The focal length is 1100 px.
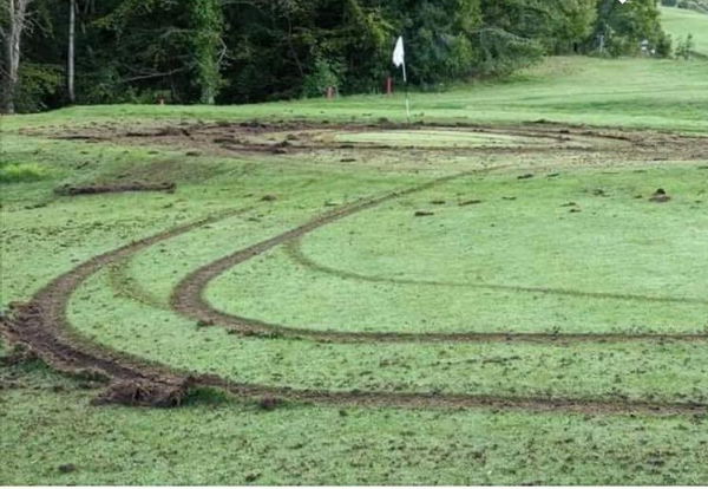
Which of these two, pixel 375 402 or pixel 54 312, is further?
pixel 54 312

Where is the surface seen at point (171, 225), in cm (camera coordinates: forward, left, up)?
(1416, 235, 25)

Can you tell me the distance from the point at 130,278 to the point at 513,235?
4122mm

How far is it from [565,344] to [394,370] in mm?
1317

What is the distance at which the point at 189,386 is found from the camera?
296 inches

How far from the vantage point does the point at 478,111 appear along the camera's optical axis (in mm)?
26000

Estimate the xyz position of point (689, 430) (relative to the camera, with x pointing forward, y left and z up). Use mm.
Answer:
(6379, -1946, -1077)

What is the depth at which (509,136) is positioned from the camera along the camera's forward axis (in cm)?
2058

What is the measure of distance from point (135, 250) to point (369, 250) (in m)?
2.83

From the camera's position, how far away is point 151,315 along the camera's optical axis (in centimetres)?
955

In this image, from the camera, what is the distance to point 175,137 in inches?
835

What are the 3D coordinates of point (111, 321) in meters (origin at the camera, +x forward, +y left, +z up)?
(9.45, 2.08, -0.66)

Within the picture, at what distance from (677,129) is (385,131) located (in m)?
5.65

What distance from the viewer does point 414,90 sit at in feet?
127

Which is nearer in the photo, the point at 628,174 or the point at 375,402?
the point at 375,402

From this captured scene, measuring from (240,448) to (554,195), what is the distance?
8738 mm

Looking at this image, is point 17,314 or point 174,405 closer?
point 174,405

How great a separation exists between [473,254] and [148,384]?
178 inches

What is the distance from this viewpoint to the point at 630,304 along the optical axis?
8938 millimetres

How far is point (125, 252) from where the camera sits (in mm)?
12570

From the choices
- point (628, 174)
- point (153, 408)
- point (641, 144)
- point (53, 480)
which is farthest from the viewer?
point (641, 144)

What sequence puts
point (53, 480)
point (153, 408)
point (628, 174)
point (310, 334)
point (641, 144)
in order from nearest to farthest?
1. point (53, 480)
2. point (153, 408)
3. point (310, 334)
4. point (628, 174)
5. point (641, 144)

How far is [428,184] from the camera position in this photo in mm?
15914
